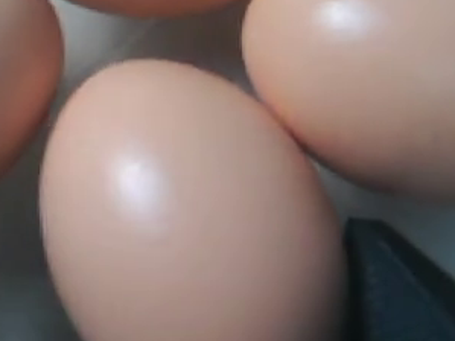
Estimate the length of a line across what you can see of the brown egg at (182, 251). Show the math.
True size ~ 4.2 cm
Opposite edges: (81, 333), (303, 155)
Size in the image = sqrt((303 - 81)**2 + (333 - 155)**2) = 285 px
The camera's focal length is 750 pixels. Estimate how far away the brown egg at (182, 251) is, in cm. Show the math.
Distance = focal length * true size / size in the image = 750 * 4.2 / 285 = 11.1 cm
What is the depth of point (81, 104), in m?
0.117
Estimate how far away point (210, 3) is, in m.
0.130
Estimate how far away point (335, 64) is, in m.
0.110
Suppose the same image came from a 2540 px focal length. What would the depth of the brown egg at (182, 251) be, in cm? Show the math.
Distance = focal length * true size / size in the image = 2540 * 4.2 / 285 = 37.4 cm
